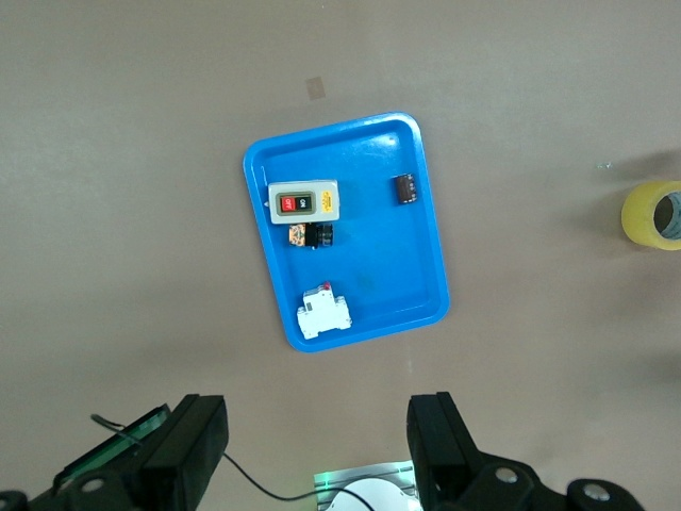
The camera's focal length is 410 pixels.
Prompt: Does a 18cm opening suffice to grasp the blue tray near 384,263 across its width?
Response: no

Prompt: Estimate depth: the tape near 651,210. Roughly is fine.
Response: 63cm

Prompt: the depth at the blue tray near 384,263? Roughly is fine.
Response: 67cm

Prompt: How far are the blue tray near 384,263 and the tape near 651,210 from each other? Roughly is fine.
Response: 42cm

